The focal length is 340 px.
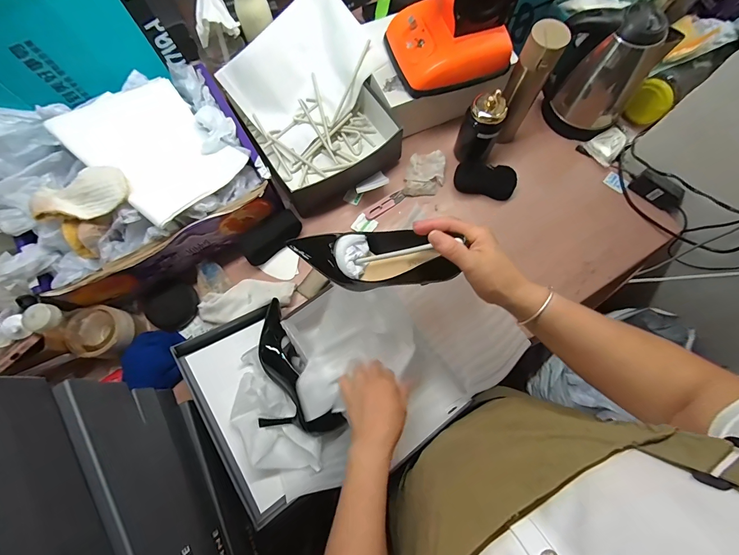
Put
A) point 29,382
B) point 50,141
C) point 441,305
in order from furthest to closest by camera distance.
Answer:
point 50,141 > point 441,305 > point 29,382

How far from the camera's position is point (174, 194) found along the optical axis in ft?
1.839

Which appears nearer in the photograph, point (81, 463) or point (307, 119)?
point (81, 463)

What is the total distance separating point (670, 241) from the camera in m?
0.700

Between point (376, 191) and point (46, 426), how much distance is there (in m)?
0.616

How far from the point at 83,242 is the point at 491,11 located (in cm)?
77.8

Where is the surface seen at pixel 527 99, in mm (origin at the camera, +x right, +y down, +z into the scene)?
(309, -346, 661)

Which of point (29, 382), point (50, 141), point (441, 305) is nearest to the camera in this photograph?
point (29, 382)

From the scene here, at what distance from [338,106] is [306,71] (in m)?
0.107

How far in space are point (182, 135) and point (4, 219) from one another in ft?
0.965

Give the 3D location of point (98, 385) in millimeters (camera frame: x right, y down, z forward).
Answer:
(-316, 126, 405)

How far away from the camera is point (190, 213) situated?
0.560 meters

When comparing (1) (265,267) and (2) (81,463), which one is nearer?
(2) (81,463)

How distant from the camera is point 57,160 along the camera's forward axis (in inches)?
22.21

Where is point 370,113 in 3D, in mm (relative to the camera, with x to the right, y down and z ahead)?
(2, -363, 757)

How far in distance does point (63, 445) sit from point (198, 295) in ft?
1.218

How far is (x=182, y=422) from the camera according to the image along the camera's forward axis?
1.720ft

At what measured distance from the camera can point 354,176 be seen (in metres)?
0.728

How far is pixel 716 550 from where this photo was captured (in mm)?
170

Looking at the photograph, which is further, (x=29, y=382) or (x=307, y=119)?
(x=307, y=119)

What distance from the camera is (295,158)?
0.748m

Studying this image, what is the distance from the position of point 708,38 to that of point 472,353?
0.812 m

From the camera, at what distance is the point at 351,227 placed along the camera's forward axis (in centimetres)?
71.4
